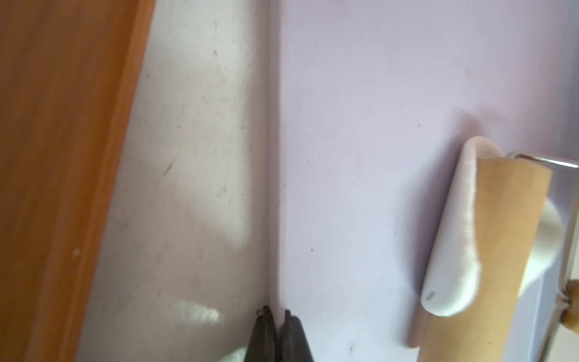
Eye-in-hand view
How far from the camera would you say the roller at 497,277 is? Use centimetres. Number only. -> 12.4
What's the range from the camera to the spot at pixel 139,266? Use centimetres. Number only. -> 7.4
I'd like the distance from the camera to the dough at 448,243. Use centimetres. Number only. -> 12.9
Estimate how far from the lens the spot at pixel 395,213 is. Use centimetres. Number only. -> 12.1
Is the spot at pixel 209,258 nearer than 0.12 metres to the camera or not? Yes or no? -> Yes
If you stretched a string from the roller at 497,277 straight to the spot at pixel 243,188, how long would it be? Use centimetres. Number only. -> 11.9
